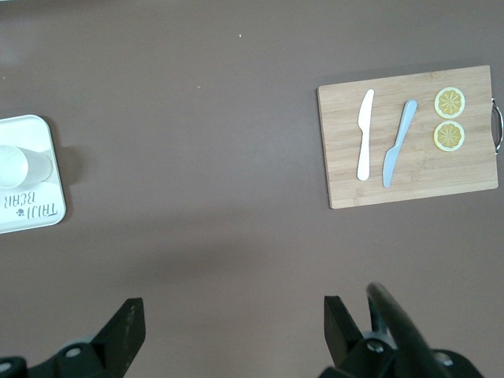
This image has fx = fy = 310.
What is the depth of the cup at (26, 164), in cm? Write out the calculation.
Real size ~ 6.5 cm
Endpoints: (26, 149), (26, 185)
Apparent size = 185 - 149 = 36 px
Distance from the camera = focal length * real size / apparent size = 310 * 6.5 / 36 = 56.0 cm
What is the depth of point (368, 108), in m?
0.584
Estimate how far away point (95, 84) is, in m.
0.596
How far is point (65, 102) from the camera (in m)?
0.599
